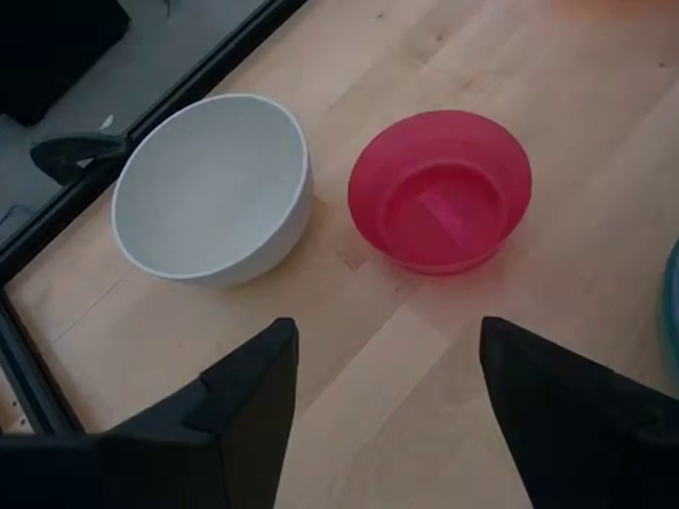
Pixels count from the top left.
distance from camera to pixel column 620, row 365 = 26 centimetres
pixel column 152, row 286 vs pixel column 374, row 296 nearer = Pixel column 374, row 296
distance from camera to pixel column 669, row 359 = 26 centimetres
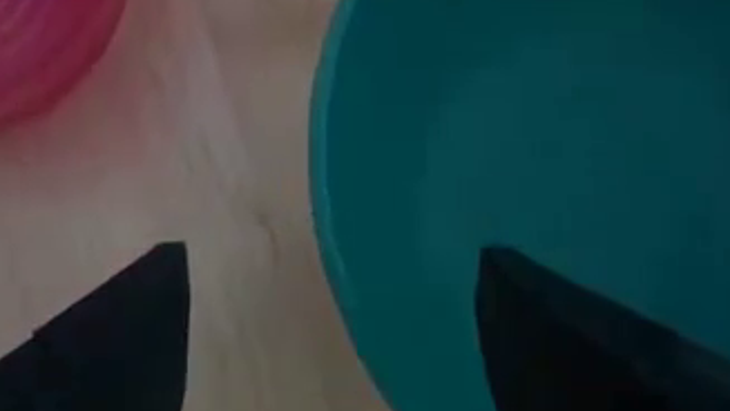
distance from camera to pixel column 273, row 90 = 20 centimetres
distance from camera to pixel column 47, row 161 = 19 centimetres
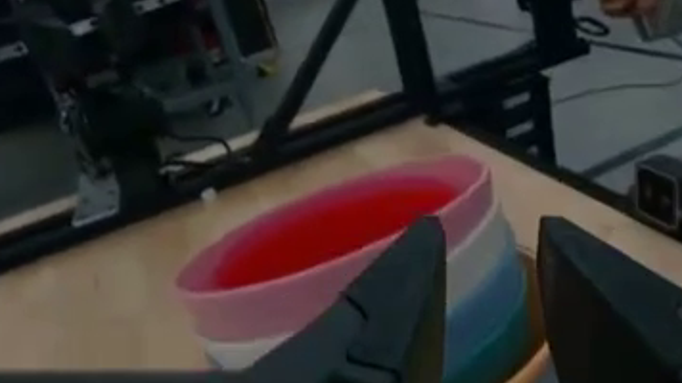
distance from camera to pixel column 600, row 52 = 307 centimetres
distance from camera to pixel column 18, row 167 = 355 centimetres
